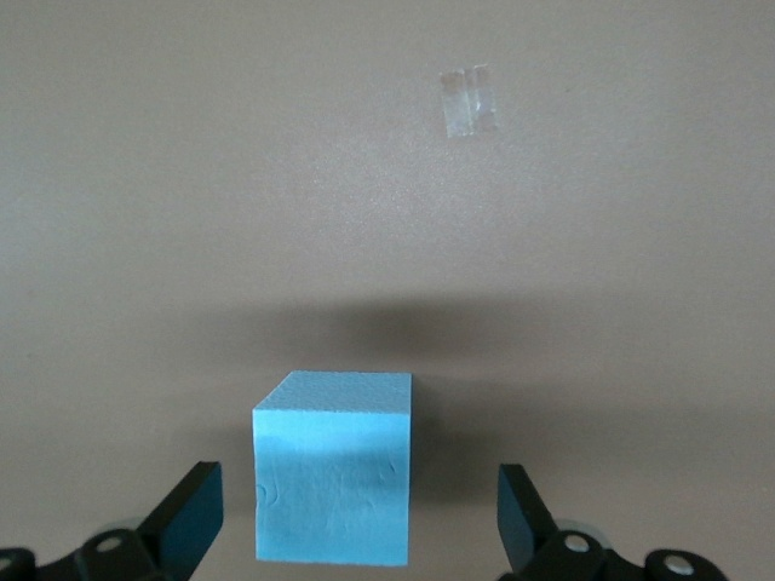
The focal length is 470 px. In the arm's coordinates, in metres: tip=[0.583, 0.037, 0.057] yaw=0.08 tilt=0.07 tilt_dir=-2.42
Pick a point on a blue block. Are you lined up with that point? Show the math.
Blue block: pixel (333, 478)
Spot straight below the gripper: (365, 458)
Error right in the picture ~ -0.013 m
Error up in the picture ~ -0.008 m
Picture right, in the arm's axes = (cos(yaw), sin(yaw)) = (cos(0.08), sin(0.08)) = (0.997, 0.080)
Picture up, in the arm's axes = (-sin(yaw), cos(yaw)) = (-0.080, 0.997)
Move = error right * picture right + error up * picture up = -0.013 * (0.997, 0.080) + (-0.008) * (-0.080, 0.997) = (-0.012, -0.009) m
Goal = tip + move = (0.583, 0.037) + (-0.012, -0.009) = (0.571, 0.028) m
Distance to move = sqrt((-0.012)**2 + (-0.009)**2) = 0.015 m
Lined up (within 0.02 m)? 0.015 < 0.02, so yes
